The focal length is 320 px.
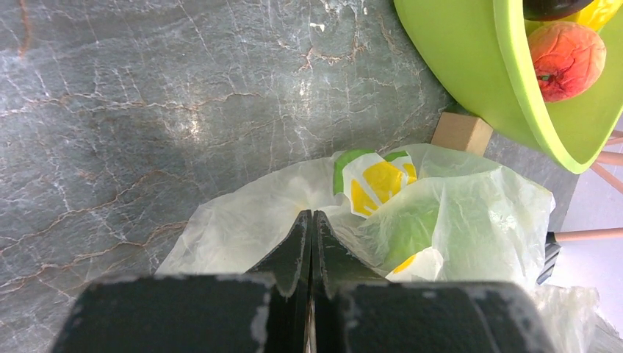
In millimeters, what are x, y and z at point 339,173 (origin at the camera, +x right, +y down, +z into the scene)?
(13, -2, 183)

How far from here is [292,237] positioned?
109 millimetres

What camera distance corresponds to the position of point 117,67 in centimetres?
11.4

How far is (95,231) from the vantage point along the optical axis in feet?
0.409

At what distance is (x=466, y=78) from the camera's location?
181 millimetres

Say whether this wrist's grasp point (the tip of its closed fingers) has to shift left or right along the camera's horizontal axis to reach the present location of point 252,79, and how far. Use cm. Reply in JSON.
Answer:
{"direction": "left", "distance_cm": 2.8}

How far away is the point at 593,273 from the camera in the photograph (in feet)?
2.084

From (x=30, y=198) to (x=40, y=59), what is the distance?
0.047 meters

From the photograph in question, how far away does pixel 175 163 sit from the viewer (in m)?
0.136

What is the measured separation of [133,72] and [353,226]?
123mm

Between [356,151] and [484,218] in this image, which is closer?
[484,218]

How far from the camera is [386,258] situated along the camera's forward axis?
161 millimetres

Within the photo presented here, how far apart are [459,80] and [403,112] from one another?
41 mm

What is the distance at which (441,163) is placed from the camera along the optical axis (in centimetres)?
20.0

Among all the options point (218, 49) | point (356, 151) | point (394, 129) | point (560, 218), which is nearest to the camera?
point (218, 49)

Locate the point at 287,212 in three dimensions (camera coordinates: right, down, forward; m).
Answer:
(-0.015, 0.018, 0.165)

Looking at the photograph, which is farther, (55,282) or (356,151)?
(356,151)

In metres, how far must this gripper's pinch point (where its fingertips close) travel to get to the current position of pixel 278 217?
0.022

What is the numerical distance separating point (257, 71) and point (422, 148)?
126mm

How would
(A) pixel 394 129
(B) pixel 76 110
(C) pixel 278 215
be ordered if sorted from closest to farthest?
1. (B) pixel 76 110
2. (C) pixel 278 215
3. (A) pixel 394 129

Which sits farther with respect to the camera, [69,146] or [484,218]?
[484,218]

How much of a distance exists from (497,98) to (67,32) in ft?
0.647

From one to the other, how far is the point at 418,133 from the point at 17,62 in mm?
218

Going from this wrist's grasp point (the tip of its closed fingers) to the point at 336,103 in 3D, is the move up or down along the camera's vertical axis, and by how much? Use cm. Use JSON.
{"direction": "up", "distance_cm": 6.1}

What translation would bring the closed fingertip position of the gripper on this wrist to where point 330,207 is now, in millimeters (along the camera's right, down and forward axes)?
(9, -2, 26)

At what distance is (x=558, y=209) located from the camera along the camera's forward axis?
0.571 meters

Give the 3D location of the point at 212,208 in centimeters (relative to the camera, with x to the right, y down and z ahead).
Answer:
(-5.0, 1.5, 15.2)
